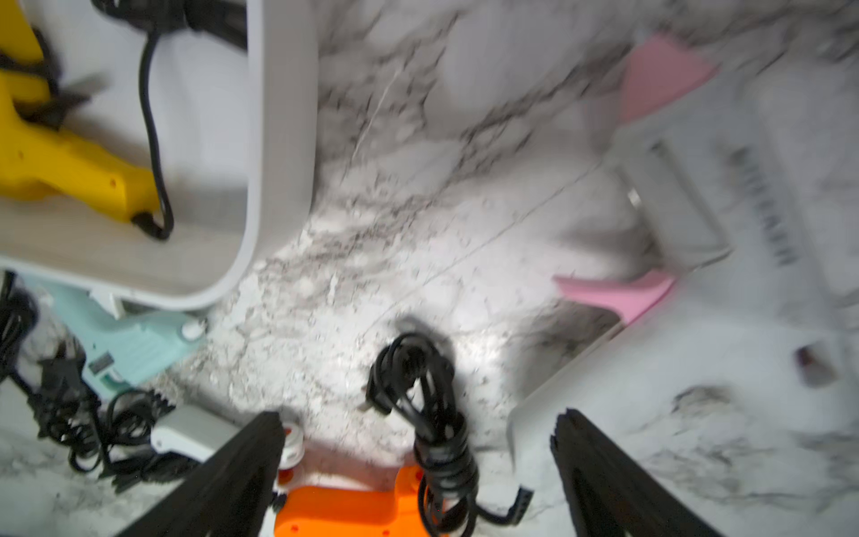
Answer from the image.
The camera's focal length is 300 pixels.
<question>What distance lies between the white pink-nosed glue gun and the tips of the gripper, in millimetres? Digits only.</question>
<answer>128</answer>
